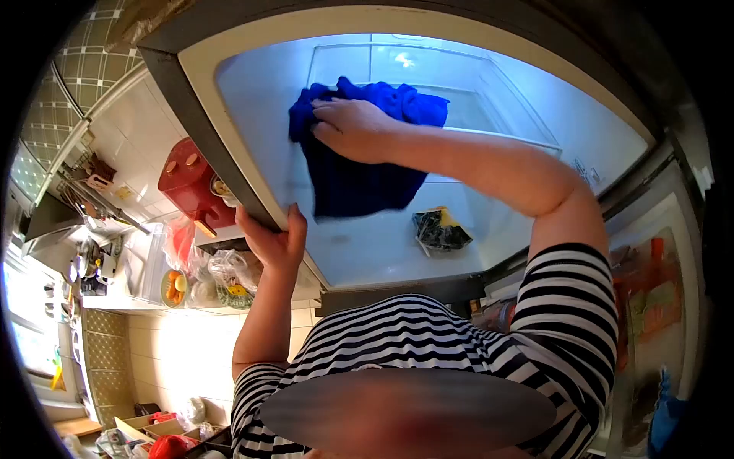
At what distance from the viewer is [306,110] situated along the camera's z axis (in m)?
0.242

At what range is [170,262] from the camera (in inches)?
33.95

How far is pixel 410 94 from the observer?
11.48 inches

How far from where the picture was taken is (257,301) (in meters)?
0.326

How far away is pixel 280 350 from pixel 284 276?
0.139 metres

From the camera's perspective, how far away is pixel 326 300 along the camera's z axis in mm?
656

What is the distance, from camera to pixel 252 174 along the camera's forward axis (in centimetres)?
17.6

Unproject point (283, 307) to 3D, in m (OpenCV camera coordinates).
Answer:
(-0.117, 0.095, 0.322)

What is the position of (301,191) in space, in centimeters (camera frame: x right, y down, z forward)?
(-7.2, -6.0, 26.4)

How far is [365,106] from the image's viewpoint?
229 mm

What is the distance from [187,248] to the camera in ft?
2.898

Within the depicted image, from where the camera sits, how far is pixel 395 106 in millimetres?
283

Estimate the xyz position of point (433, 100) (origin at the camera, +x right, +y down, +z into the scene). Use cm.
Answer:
(11.0, -22.3, 30.6)
